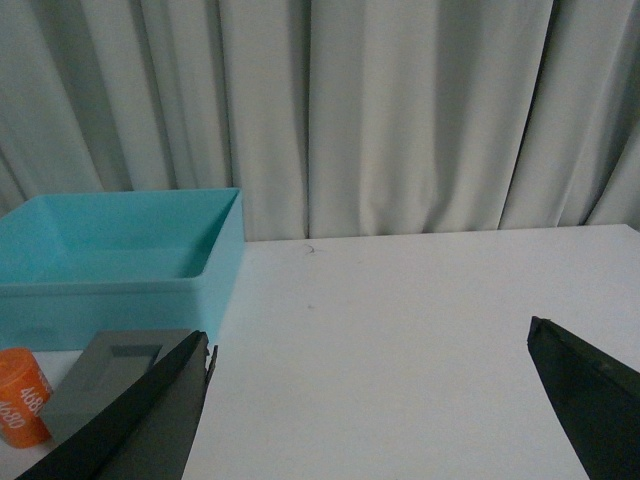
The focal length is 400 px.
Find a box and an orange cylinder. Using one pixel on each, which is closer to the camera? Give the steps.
Box: at (96, 244), depth ≈ 64.7 cm
Orange cylinder: at (25, 389), depth ≈ 33.7 cm
Compare the depths: 33.7 < 64.7
Closer to the camera: orange cylinder
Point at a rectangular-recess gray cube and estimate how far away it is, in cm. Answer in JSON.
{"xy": [116, 357], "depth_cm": 36.3}
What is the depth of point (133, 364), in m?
0.356
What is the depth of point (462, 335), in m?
0.472
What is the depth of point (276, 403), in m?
0.397
